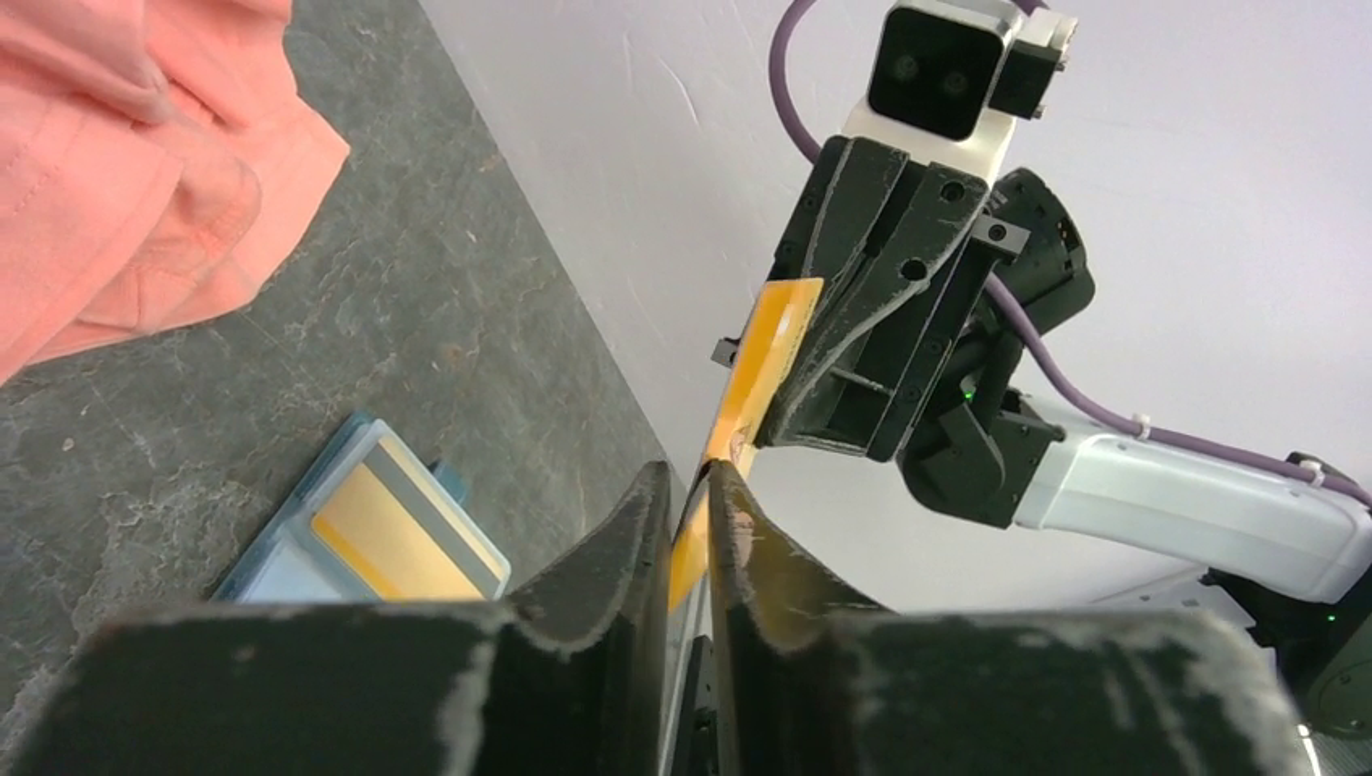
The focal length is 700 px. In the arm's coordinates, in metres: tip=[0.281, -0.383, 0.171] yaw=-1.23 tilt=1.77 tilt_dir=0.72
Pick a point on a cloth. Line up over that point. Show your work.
Cloth: pixel (173, 160)
Spot straight below the gripper: (160, 727)
Error right in the image ≈ -0.121 m
Error up in the image ≈ 0.086 m
Image right, in the arm's axes = (cos(yaw), sin(yaw)) = (cos(-1.23), sin(-1.23)) = (0.334, -0.942)
Image up, in the arm's axes = (-sin(yaw), cos(yaw)) = (0.942, 0.334)
Move = error right * image right + error up * image up = -0.121 * (0.334, -0.942) + 0.086 * (0.942, 0.334) = (0.041, 0.143) m
Target = tip + move = (0.281, -0.383) + (0.041, 0.143) = (0.322, -0.240) m
Length of the move = sqrt(0.041^2 + 0.143^2) = 0.149 m
Lined up to begin with (within 0.02 m)? 0.149 >= 0.02, so no
